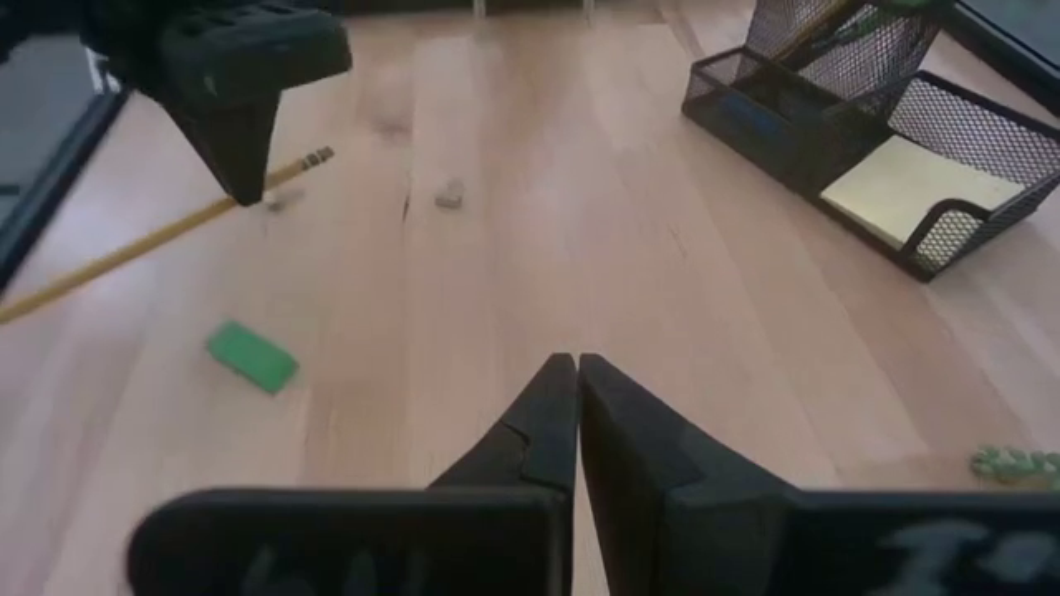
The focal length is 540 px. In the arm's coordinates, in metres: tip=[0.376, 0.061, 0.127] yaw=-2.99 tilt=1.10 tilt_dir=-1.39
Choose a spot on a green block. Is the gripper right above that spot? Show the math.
Green block: at (237, 346)
Going straight down, the gripper lands at: (568, 574)
Gap right in the picture: about -0.165 m
Gap up in the picture: about 0.103 m
Picture right, in the arm's axes = (cos(yaw), sin(yaw)) = (cos(-2.99), sin(-2.99)) = (-0.989, -0.151)
Picture up, in the arm's axes = (-sin(yaw), cos(yaw)) = (0.151, -0.989)
Move = gap right * picture right + gap up * picture up = -0.165 * (-0.989, -0.151) + 0.103 * (0.151, -0.989) = (0.179, -0.077) m
Goal = tip + move = (0.376, 0.061) + (0.179, -0.077) = (0.555, -0.016) m
Distance to move = sqrt(0.179^2 + (-0.077)^2) = 0.195 m
Lined up (within 0.02 m)? 0.195 >= 0.02, so no
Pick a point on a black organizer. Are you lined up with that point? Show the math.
Black organizer: at (759, 85)
Going straight down, the gripper lands at: (568, 574)
Gap right in the picture: about 0.154 m
Gap up in the picture: about 0.320 m
Picture right, in the arm's axes = (cos(yaw), sin(yaw)) = (cos(-2.99), sin(-2.99)) = (-0.989, -0.151)
Picture up, in the arm's axes = (-sin(yaw), cos(yaw)) = (0.151, -0.989)
Move = gap right * picture right + gap up * picture up = 0.154 * (-0.989, -0.151) + 0.320 * (0.151, -0.989) = (-0.104, -0.340) m
Goal = tip + move = (0.376, 0.061) + (-0.104, -0.340) = (0.272, -0.279) m
Distance to move = sqrt((-0.104)^2 + (-0.340)^2) = 0.356 m
Lined up (within 0.02 m)? 0.356 >= 0.02, so no
